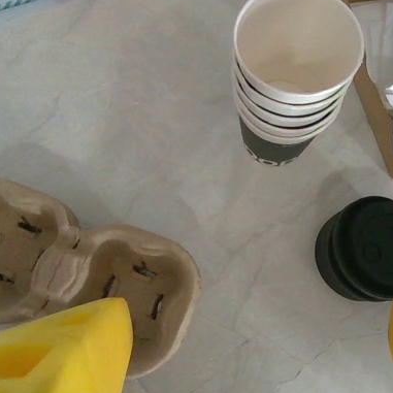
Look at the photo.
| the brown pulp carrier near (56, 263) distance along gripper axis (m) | 0.180 |
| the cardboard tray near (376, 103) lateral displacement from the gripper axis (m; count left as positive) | -0.125 |
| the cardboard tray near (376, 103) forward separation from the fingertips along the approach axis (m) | 0.340 |
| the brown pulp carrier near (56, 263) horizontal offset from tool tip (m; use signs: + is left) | 0.155 |
